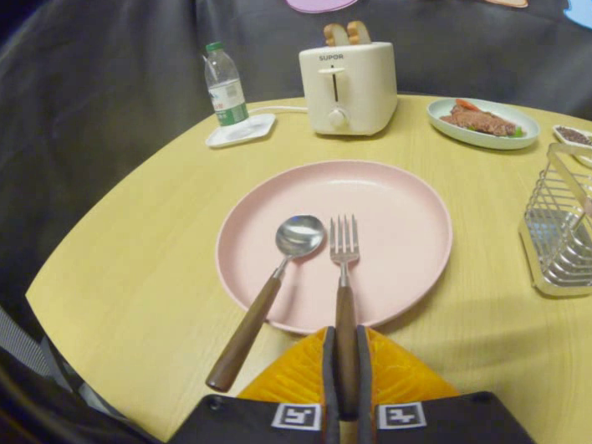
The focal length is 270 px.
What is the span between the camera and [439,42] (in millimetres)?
491

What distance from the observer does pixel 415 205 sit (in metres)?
0.255

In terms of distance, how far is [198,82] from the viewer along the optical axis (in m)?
0.791

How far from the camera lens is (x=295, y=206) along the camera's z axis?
305 mm

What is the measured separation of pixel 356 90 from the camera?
1.164ft

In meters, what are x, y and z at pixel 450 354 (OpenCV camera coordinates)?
(0.101, 0.107, 0.146)

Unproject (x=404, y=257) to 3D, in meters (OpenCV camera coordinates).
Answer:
(0.091, 0.035, 0.218)

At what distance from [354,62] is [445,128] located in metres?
0.188

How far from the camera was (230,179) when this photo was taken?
406mm

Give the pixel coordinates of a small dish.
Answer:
[590, 141]

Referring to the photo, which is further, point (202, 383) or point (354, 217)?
point (354, 217)

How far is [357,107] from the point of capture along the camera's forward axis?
1.233 ft

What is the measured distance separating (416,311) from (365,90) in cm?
34.8

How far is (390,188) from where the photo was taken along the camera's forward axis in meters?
0.287

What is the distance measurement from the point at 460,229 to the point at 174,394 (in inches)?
12.45

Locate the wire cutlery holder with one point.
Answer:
(581, 233)

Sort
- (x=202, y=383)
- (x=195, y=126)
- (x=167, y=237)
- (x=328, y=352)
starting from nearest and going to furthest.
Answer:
1. (x=328, y=352)
2. (x=202, y=383)
3. (x=167, y=237)
4. (x=195, y=126)

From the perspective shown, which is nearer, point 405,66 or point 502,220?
point 502,220

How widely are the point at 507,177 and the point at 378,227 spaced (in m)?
0.211

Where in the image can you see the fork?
(344, 279)
